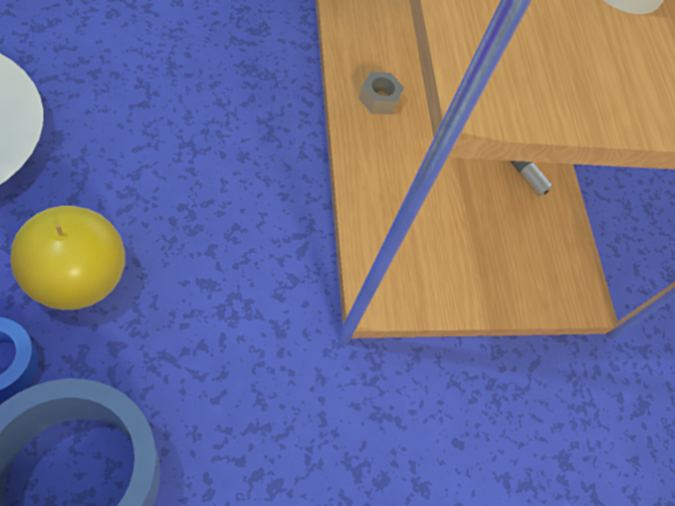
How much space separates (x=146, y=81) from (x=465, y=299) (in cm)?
31.7

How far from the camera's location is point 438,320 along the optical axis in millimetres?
493

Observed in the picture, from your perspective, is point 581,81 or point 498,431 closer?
point 581,81

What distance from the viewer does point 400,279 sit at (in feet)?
1.654

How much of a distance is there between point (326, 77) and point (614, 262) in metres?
0.296

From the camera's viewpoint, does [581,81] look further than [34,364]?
No

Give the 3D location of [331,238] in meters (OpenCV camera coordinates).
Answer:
(-0.004, -0.011, 0.526)

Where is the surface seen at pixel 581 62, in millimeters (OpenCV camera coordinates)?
(119, -93, 319)

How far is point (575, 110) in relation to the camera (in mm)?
303

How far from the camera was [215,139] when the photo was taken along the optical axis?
1.806ft

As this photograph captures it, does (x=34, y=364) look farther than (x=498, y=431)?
No

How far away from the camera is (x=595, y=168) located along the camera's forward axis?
61.1 cm

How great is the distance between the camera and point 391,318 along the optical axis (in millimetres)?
488

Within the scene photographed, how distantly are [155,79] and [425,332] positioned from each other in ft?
1.005

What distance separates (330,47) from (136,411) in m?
0.363

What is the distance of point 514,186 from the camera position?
56.6cm

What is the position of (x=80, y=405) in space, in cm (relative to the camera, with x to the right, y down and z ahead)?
(-15.1, 9.0, 40.5)

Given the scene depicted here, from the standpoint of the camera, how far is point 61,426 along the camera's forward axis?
42.9cm

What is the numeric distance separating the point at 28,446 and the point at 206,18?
386 millimetres

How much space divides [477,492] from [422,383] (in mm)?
83

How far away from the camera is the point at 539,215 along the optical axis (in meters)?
0.556

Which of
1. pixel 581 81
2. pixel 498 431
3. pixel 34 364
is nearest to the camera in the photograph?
pixel 581 81

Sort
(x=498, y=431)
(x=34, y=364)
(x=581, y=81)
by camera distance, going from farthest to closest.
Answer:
1. (x=498, y=431)
2. (x=34, y=364)
3. (x=581, y=81)
